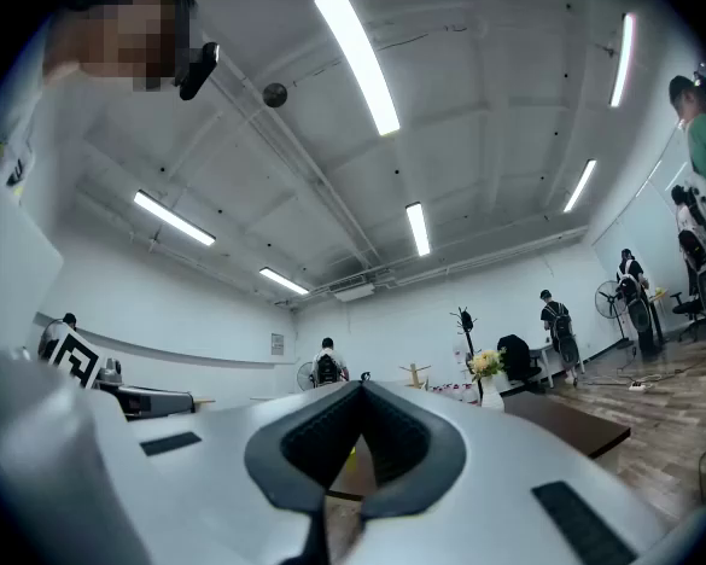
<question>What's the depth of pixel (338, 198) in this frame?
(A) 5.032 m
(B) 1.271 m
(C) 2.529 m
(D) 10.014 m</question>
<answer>C</answer>
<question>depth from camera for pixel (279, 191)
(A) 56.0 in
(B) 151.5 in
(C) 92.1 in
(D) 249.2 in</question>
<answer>C</answer>
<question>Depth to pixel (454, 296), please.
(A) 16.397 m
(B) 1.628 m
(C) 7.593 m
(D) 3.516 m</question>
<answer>D</answer>
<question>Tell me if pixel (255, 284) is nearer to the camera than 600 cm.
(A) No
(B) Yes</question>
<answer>B</answer>
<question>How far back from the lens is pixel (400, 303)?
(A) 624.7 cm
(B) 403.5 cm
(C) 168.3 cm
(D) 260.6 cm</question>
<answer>B</answer>
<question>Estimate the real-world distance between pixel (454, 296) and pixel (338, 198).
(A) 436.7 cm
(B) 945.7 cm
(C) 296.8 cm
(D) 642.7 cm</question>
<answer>C</answer>
